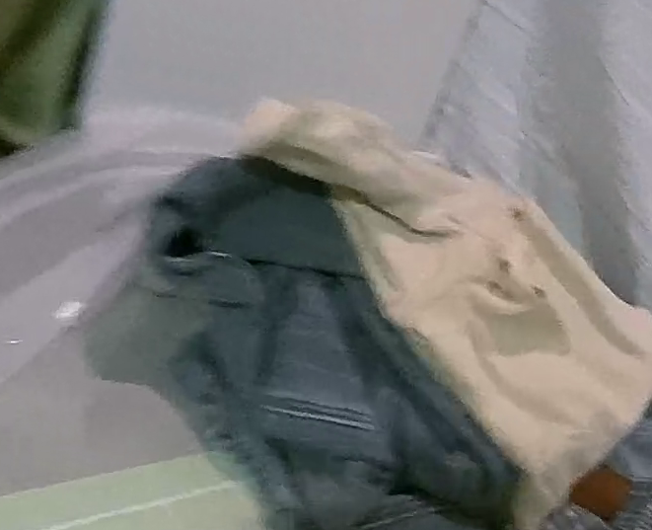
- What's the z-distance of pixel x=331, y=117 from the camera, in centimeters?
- 36.0 cm
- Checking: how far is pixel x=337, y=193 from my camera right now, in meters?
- 0.410 m
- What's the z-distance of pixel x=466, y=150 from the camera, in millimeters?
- 703 mm
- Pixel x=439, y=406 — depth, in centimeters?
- 36.7 cm
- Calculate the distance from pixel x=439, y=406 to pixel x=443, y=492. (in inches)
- 1.7 in
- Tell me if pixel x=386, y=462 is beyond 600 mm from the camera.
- No
